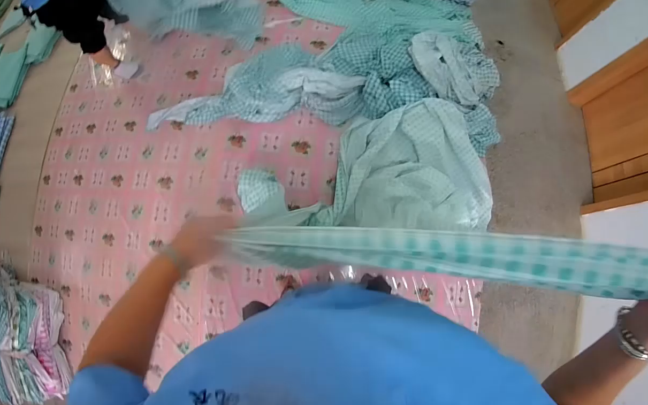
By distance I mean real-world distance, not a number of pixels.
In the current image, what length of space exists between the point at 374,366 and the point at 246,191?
46.95 inches

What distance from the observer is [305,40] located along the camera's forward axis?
153.8 cm

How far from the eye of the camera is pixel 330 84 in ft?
4.516

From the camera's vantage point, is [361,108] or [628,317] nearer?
[628,317]

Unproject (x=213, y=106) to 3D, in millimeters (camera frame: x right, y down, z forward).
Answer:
(-518, -455, 1429)

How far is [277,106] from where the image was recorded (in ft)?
4.563

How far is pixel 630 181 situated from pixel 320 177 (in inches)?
77.43

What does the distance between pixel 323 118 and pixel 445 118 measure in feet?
1.766

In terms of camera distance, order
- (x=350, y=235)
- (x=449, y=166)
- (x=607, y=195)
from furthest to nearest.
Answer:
(x=607, y=195)
(x=449, y=166)
(x=350, y=235)

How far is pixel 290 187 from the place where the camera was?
54.45 inches

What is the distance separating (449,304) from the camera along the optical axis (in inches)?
51.23

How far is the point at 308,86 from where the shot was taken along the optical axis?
1381mm

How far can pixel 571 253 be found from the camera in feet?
0.615

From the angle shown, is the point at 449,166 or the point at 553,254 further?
the point at 449,166

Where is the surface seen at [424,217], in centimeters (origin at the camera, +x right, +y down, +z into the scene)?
(40.6, 5.6, 129.5)

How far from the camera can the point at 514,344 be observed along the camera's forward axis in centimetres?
152.0

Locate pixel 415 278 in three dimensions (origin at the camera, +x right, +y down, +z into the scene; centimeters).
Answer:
(39.2, 32.4, 134.0)

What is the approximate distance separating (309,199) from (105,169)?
1073 millimetres

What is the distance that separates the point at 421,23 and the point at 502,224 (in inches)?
46.24

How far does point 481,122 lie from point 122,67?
74.92 inches

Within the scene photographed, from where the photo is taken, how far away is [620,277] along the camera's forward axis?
17.3 cm

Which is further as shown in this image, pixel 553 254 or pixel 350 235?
pixel 350 235

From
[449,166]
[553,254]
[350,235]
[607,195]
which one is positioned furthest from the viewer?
[607,195]
